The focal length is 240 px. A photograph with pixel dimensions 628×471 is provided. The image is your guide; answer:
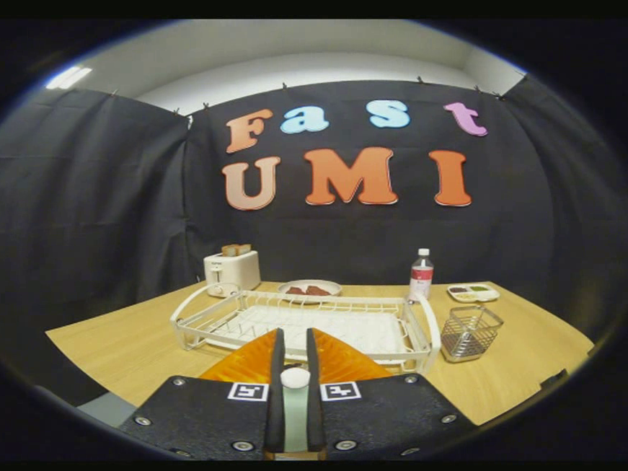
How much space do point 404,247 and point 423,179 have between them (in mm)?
306

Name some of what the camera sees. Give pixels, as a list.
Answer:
- spoon (295,406)

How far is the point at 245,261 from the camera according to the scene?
2.362 ft

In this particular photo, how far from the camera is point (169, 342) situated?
1.206 ft

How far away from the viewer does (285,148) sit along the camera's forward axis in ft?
3.184

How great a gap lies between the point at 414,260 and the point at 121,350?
931 millimetres

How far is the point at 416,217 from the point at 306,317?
0.583 meters

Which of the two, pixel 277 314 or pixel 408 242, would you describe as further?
pixel 408 242

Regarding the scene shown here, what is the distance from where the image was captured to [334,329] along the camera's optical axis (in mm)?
458

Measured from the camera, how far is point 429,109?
815 millimetres

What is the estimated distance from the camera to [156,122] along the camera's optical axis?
958 mm

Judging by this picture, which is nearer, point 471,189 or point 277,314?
point 277,314

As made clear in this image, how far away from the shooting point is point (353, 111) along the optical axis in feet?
2.953

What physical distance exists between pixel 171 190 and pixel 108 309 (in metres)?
0.724

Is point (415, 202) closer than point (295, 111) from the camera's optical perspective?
Yes

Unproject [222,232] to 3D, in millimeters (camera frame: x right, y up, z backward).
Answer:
(-424, 19, -1041)

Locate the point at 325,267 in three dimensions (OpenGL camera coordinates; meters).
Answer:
(0.046, -0.143, -0.907)

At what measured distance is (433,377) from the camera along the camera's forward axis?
0.896ft
